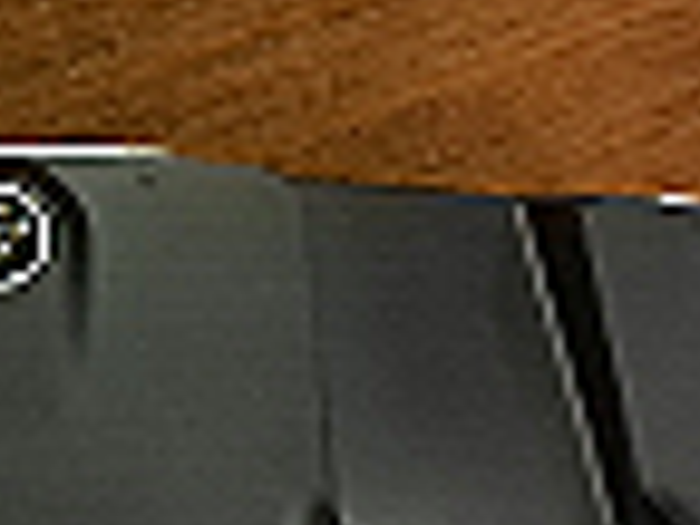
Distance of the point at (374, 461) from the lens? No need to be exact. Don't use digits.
Twenty inches.

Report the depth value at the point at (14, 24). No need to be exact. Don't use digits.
Twenty-nine inches.

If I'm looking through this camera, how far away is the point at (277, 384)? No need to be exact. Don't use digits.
Eighteen inches.

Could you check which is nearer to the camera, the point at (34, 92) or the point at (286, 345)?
The point at (286, 345).

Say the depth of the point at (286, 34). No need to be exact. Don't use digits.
Thirty-three inches.

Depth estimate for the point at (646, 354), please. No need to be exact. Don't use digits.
Twenty-three inches.

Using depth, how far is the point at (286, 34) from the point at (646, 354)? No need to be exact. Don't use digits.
Eighteen inches.

